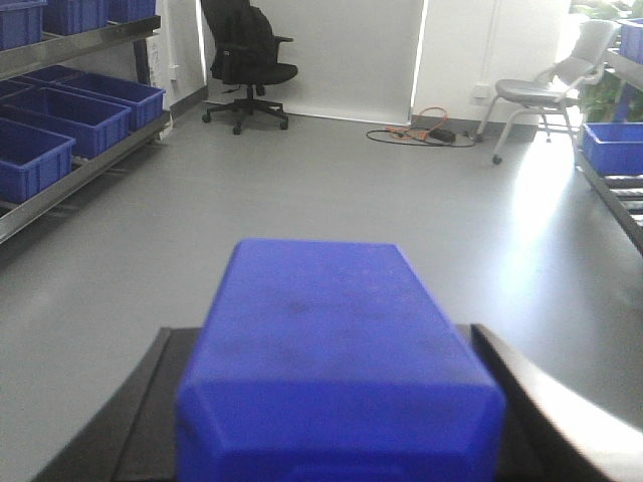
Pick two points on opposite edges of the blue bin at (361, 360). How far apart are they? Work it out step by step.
Physical size ~ 4.3 cm
Opposite edges: (189, 360), (478, 360)
Apparent size = 478 - 189 = 289 px
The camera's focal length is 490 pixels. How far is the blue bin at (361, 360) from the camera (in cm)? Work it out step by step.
Depth = focal length * physical size / apparent size = 490 * 4.3 / 289 = 7.3 cm
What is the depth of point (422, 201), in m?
2.67
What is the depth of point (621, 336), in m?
1.68
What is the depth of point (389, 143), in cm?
356.8
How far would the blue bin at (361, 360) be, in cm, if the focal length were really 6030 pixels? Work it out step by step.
Depth = focal length * physical size / apparent size = 6030 * 4.3 / 289 = 89.7 cm
